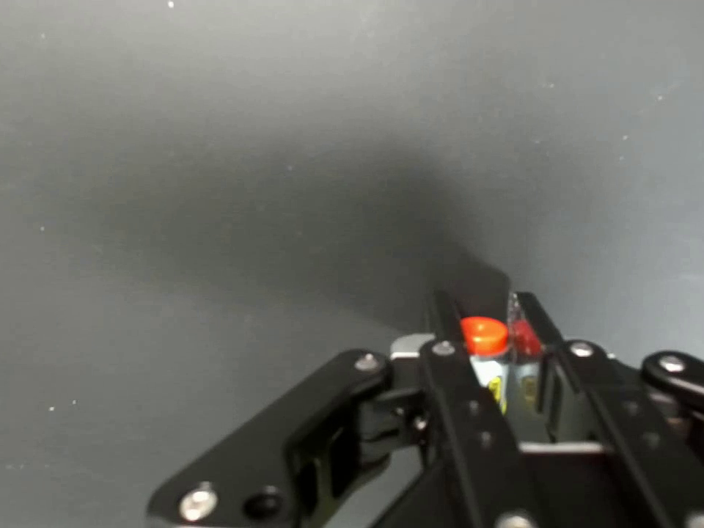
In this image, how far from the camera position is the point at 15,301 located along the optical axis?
177mm

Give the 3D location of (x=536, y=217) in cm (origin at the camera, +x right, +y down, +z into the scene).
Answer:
(5.9, -1.5, 16.8)

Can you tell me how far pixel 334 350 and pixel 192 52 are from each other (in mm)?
101

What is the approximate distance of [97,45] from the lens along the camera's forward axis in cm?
15.5

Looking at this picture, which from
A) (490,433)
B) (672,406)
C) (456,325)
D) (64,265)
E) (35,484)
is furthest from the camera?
(35,484)

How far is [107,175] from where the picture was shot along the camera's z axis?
0.166 metres

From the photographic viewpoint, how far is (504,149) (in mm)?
162

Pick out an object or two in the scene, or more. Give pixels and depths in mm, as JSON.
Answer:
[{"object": "pen", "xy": [484, 336], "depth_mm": 158}]

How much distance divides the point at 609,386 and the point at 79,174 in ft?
0.505

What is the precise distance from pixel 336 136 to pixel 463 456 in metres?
0.106

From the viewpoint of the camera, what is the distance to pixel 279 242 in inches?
6.74

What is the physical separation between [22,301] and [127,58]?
0.083 m

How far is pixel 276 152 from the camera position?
163 mm

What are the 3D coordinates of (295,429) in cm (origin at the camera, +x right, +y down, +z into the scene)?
(-1.0, 3.0, 9.9)

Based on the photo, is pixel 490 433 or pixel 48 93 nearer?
pixel 490 433

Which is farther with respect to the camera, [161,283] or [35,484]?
[35,484]

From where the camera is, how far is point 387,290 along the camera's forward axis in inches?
6.92

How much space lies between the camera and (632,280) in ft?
0.571
